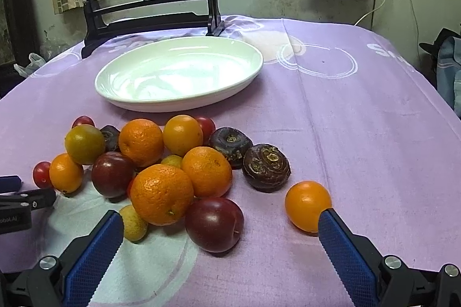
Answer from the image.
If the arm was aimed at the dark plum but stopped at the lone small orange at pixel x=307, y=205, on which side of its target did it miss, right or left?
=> Right.
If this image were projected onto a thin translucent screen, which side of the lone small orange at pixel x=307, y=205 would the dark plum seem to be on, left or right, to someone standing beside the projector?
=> Left.
